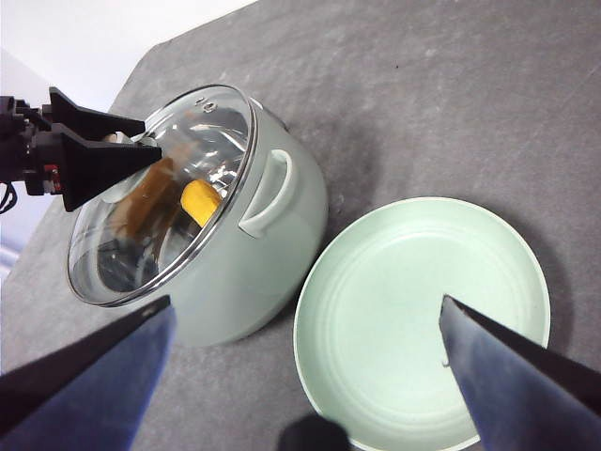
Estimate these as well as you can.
- How far across, left or right, is the plate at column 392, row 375 from the jaws? Measure in mm. Use signs: + is right.
= 17
- distance camera the plate
Measure in mm.
= 84
